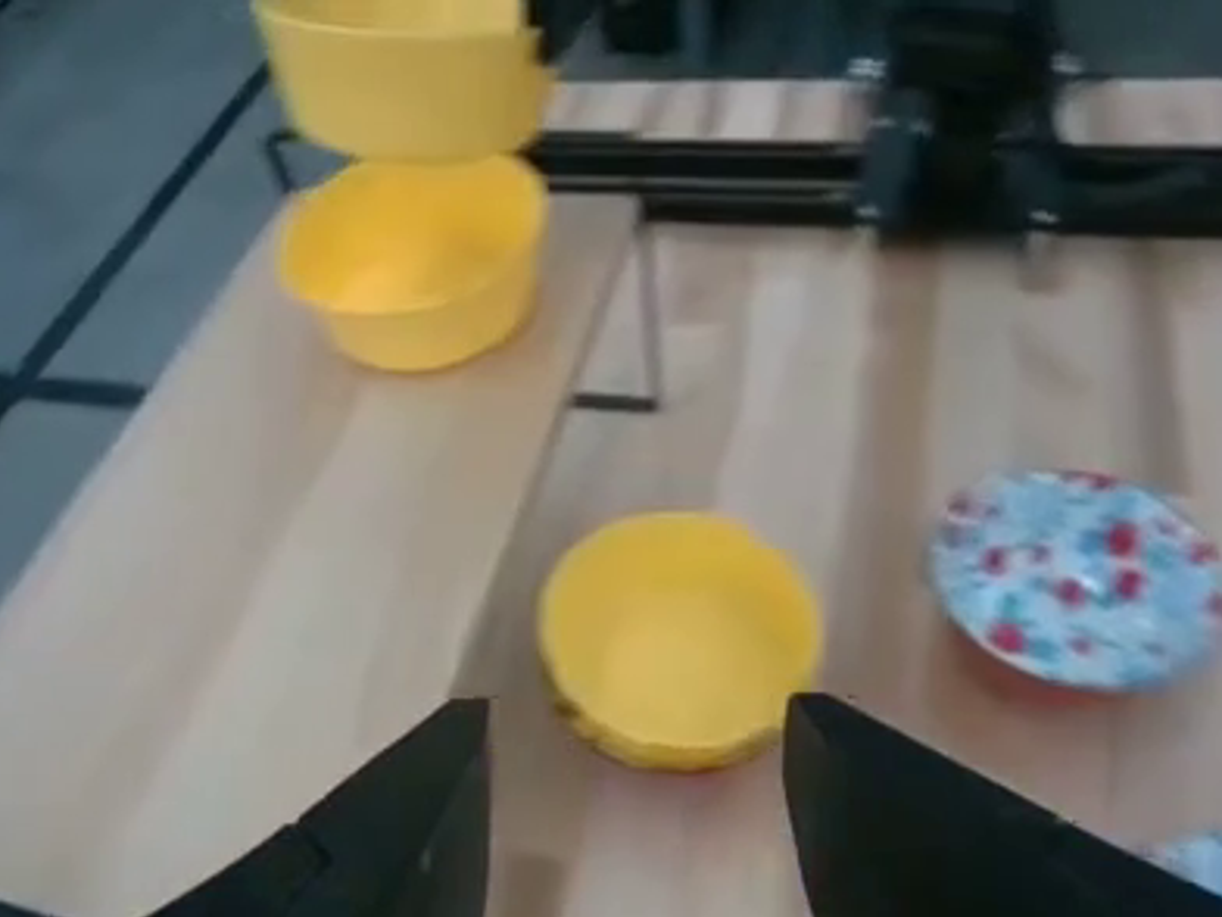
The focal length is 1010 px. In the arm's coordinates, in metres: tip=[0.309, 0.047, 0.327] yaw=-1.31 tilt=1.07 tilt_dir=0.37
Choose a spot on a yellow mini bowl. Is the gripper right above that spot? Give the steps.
Yellow mini bowl: pixel (413, 235)
Where the gripper would land: below the image
Offset right in the image: about -0.109 m
Offset up in the image: about 0.377 m
Image right, in the arm's axes = (cos(yaw), sin(yaw)) = (cos(-1.31), sin(-1.31)) = (0.258, -0.966)
Image up, in the arm's axes = (-sin(yaw), cos(yaw)) = (0.966, 0.258)
Move = offset right * image right + offset up * image up = -0.109 * (0.258, -0.966) + 0.377 * (0.966, 0.258) = (0.336, 0.203) m
Target = tip + move = (0.309, 0.047) + (0.336, 0.203) = (0.645, 0.250) m
Distance to move = sqrt(0.336^2 + 0.203^2) = 0.393 m
Lined up (within 0.02 m)? 0.393 >= 0.02, so no
